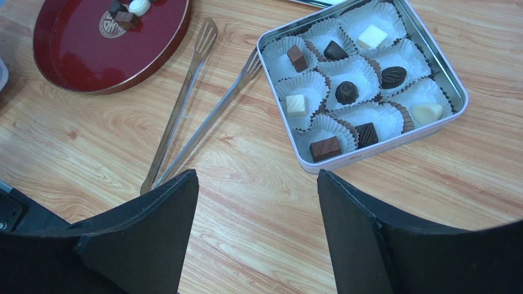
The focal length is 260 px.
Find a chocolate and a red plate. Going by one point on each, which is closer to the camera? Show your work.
Chocolate: pixel (325, 148), depth ≈ 31.2 cm
Red plate: pixel (95, 58), depth ≈ 45.5 cm
Compare the depths: 31.2 < 45.5
Closer: chocolate
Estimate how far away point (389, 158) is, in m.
0.32
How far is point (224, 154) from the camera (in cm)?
36.3
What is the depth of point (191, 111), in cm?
39.1
